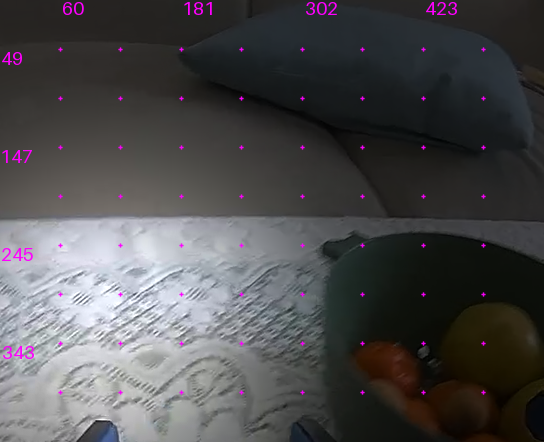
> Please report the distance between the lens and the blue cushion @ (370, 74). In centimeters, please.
72.9 cm
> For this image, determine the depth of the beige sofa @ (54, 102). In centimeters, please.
69.5 cm
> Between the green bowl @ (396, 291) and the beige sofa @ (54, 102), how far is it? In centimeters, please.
50.3 cm
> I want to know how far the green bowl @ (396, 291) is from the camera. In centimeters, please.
37.5 cm
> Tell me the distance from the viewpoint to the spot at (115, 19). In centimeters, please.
109.7 cm
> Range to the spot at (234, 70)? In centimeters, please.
75.2 cm
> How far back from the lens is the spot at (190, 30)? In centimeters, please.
114.2 cm
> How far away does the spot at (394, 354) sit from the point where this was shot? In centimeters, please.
33.1 cm
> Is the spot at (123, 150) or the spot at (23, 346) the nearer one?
the spot at (23, 346)
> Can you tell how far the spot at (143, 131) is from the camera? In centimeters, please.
66.0 cm
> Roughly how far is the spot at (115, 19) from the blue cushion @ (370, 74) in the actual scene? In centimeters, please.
59.2 cm
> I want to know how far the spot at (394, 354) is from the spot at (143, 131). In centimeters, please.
42.7 cm
